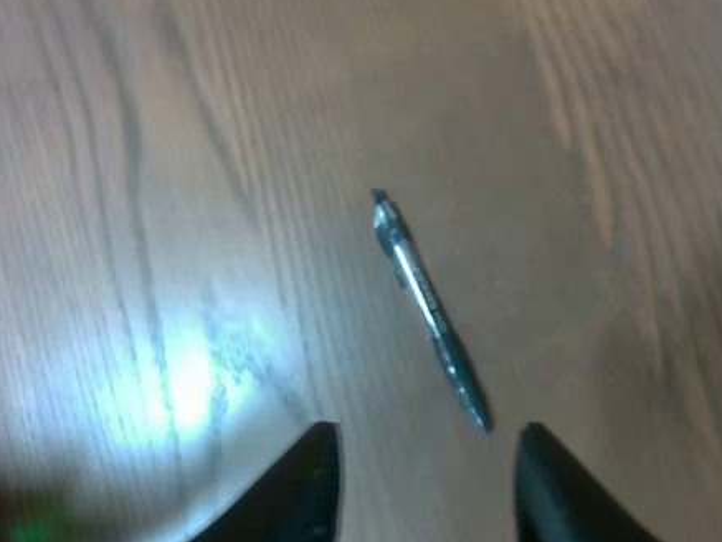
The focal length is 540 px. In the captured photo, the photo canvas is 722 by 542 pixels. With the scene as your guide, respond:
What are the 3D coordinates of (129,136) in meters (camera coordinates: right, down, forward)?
(-0.136, -0.080, 0.333)

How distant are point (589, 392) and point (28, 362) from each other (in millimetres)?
310

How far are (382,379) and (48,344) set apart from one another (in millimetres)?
190

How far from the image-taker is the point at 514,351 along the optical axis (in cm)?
28.4

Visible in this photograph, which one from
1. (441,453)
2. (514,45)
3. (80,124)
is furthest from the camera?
(80,124)

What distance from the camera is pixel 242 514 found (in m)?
0.066

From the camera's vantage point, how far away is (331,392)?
11.65 inches

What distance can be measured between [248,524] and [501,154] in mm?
270

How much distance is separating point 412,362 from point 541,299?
78mm

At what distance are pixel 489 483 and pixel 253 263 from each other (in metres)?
0.176

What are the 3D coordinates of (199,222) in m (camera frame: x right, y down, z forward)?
(-0.091, -0.028, 0.319)

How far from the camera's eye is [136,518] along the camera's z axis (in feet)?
0.994

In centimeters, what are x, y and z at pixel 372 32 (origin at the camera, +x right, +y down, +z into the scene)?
(0.7, -14.3, 31.9)

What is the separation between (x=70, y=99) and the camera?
34.2 cm

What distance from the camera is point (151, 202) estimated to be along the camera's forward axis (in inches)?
12.81

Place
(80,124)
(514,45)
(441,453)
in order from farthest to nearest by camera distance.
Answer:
(80,124) > (514,45) > (441,453)

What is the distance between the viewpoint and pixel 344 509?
0.942 ft

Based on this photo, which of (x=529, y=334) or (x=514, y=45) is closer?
(x=529, y=334)

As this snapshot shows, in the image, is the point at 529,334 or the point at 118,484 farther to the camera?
the point at 118,484

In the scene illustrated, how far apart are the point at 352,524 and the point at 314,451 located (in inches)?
9.00

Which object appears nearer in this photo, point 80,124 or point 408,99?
point 408,99

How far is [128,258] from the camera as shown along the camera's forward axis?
32.3 cm

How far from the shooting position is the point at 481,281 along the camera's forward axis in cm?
29.1
